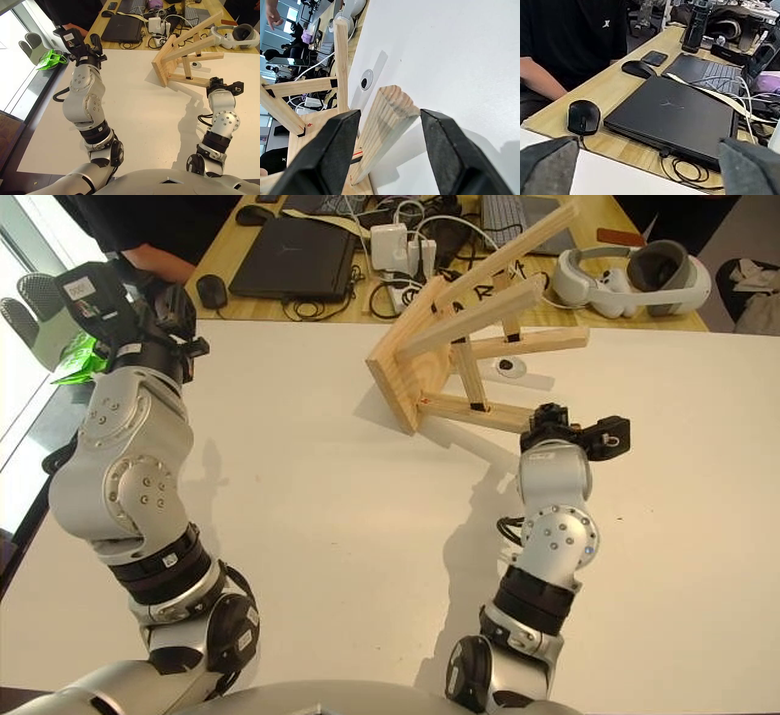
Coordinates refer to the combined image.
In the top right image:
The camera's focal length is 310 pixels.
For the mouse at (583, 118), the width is 5.7 cm.
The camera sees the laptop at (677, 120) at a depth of 66.1 cm.
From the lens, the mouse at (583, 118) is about 56.2 cm away.
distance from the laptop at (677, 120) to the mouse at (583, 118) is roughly 20.4 cm
